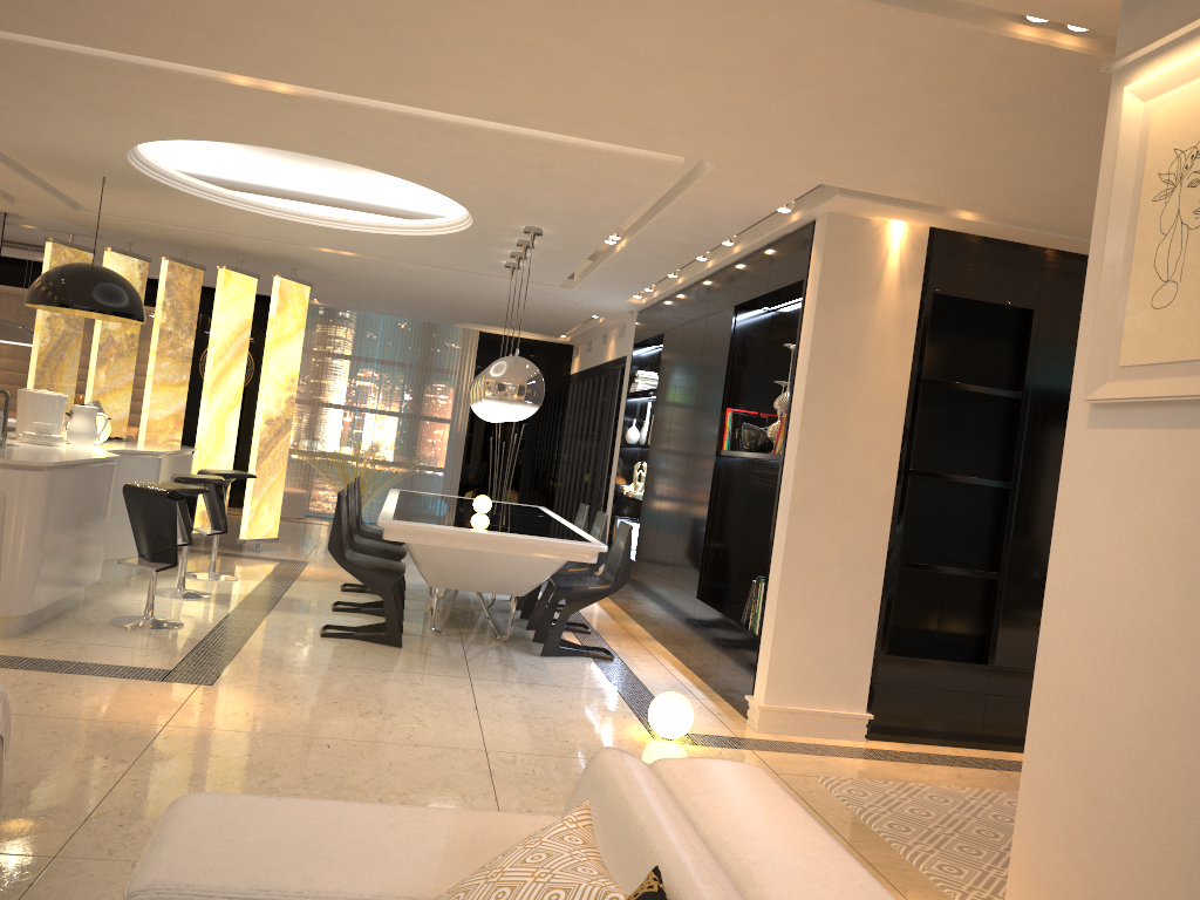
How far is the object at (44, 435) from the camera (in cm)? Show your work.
Edge pixels: (20, 433), (63, 436)
Physical size ≈ 26.8 cm
Size in pixels = √((63 - 20)² + (436 - 433)²) = 43 px
Focal length ≈ 1040 px
Depth = focal length × physical size / size in pixels = 1040 × 26.8 / 43 = 648.2 cm
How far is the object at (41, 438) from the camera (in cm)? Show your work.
Edge pixels: (17, 435), (66, 441)
Physical size ≈ 30.1 cm
Size in pixels = √((66 - 17)² + (441 - 435)²) = 49 px
Depth = focal length × physical size / size in pixels = 1040 × 30.1 / 49 = 638.9 cm
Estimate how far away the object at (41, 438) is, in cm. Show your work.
Edge pixels: (16, 436), (65, 442)
Physical size ≈ 30.1 cm
Size in pixels = √((65 - 16)² + (442 - 436)²) = 49 px
Depth = focal length × physical size / size in pixels = 1040 × 30.1 / 49 = 638.9 cm
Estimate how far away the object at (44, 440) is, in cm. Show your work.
Edge pixels: (16, 437), (65, 443)
Physical size ≈ 30.1 cm
Size in pixels = √((65 - 16)² + (443 - 437)²) = 49 px
Depth = focal length × physical size / size in pixels = 1040 × 30.1 / 49 = 638.9 cm
